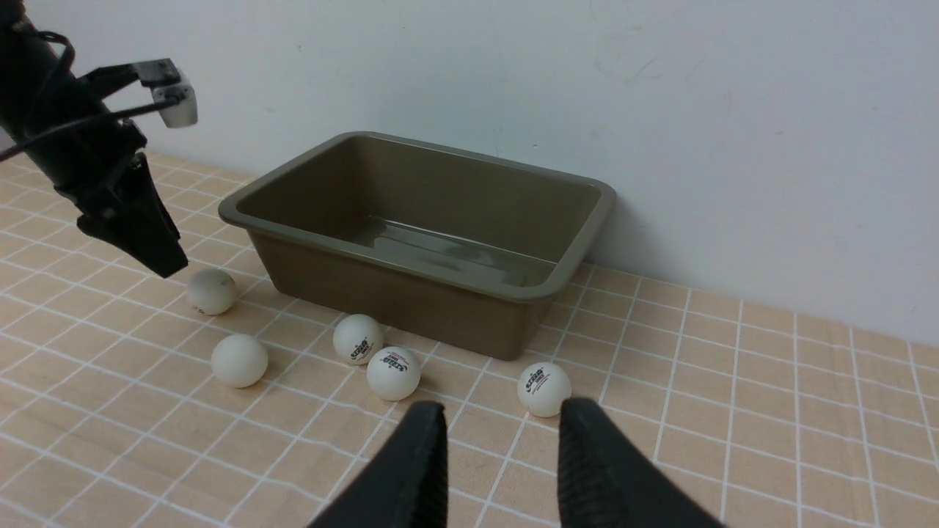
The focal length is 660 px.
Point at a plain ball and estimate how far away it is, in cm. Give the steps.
Pixel: (239, 354)
Endpoints: (219, 380), (258, 341)
Size in the image = sqrt((258 - 219)**2 + (380 - 341)**2) = 55 px
Real size ~ 3.9 cm
Depth = focal length * real size / size in the image = 660 * 3.9 / 55 = 46.8 cm
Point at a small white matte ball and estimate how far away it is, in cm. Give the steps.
Pixel: (543, 380)
Endpoints: (528, 411), (558, 366)
Size in the image = sqrt((558 - 528)**2 + (411 - 366)**2) = 54 px
Real size ~ 3.9 cm
Depth = focal length * real size / size in the image = 660 * 3.9 / 54 = 47.7 cm
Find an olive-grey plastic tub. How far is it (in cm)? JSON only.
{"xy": [425, 235], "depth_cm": 72.1}
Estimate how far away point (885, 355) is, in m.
0.587
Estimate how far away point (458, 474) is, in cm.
45.1
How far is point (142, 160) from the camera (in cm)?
51.1
